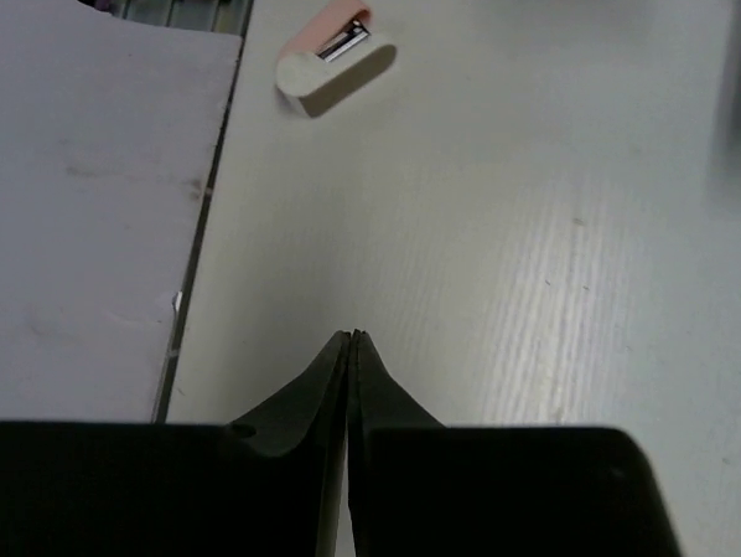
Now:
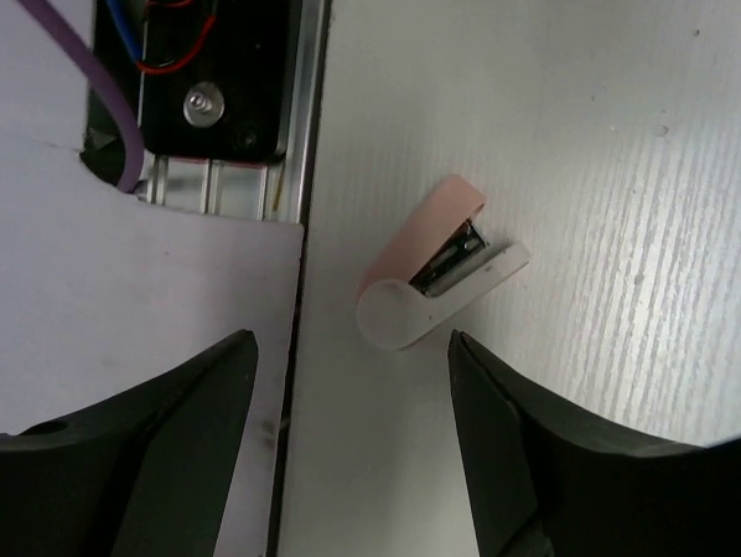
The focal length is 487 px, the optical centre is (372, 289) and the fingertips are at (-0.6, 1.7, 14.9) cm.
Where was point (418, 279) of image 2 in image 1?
[319, 50]
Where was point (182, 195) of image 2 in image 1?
[148, 14]
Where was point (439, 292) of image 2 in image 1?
[333, 58]
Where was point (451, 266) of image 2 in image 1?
[343, 44]
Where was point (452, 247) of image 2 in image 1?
[344, 33]
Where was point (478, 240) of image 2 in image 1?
[363, 30]
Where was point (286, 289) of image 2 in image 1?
[223, 81]
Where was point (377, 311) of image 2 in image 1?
[290, 70]
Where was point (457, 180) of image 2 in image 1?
out of view
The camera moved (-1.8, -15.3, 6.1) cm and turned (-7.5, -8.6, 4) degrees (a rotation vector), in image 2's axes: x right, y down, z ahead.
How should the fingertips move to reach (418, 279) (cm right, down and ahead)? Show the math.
In image 1: (319, 50)
Lens distortion: small
With the camera's turn undone = (319, 50) rotated by (7.5, 8.6, -4) degrees = (371, -31)
Disparity in y = -31 - 279 = -310 px
Pixels from centre = -31 - 289 = -320 px
Depth = (focal length × move down - pixels from centre × move ahead) / disparity = (487 × (-15.3) - (-320) × 6.1) / (-310) = (-7451.1 - (-1952)) / (-310) = -5499.1 / (-310) = 17.7 cm
Right of the camera = (x - centre x) × depth / focal length = (418 - 372) × 17.7 / 487 = 1.7 cm
Down from the camera = (y - centre y) × depth / focal length = (279 - 289) × 17.7 / 487 = -0.4 cm
From the fingertips = (right, down, depth) - fingertips = (1.7, -0.4, 17.7) - (-0.6, 1.7, 14.9) = (2.3, -2.1, 2.8) cm
Between the fingers? no
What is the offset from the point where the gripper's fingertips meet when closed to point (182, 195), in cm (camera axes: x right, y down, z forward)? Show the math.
In image 1: (148, 14)
Lens distortion: small
With the camera's turn undone = (148, 14) rotated by (7.5, 8.6, -4) degrees = (196, -42)
Disparity in y = -42 - 195 = -237 px
Pixels from centre = -42 - 289 = -331 px
Depth = (focal length × move down - pixels from centre × move ahead) / disparity = (487 × (-15.3) - (-331) × 6.1) / (-237) = (-7451.1 - (-2019.1)) / (-237) = -5432 / (-237) = 22.9 cm
Right of the camera = (x - centre x) × depth / focal length = (182 - 372) × 22.9 / 487 = -8.9 cm
Down from the camera = (y - centre y) × depth / focal length = (195 - 289) × 22.9 / 487 = -4.4 cm
From the fingertips = (right, down, depth) - fingertips = (-8.9, -4.4, 22.9) - (-0.6, 1.7, 14.9) = (-8.3, -6.1, 8.0) cm
Between the fingers? no
